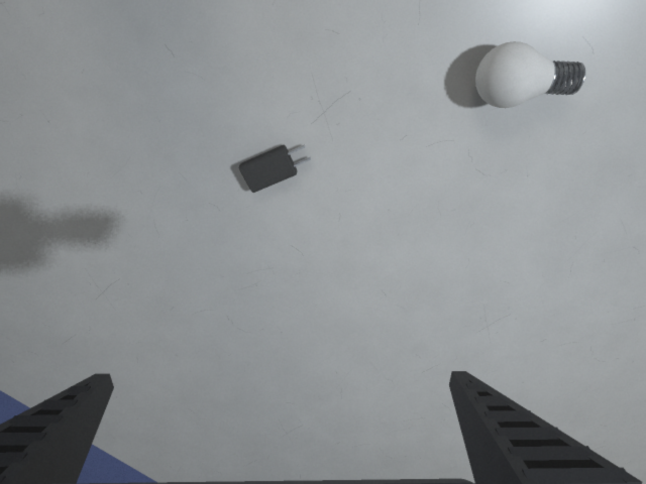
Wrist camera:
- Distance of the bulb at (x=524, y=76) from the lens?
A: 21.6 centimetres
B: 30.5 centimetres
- B: 30.5 centimetres
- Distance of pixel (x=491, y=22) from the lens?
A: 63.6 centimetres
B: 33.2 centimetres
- B: 33.2 centimetres
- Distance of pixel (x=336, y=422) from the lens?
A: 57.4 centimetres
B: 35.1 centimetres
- A: 57.4 centimetres
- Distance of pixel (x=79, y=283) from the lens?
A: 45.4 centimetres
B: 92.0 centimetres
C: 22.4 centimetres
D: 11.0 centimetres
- A: 45.4 centimetres
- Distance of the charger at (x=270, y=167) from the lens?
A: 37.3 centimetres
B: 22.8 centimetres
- A: 37.3 centimetres
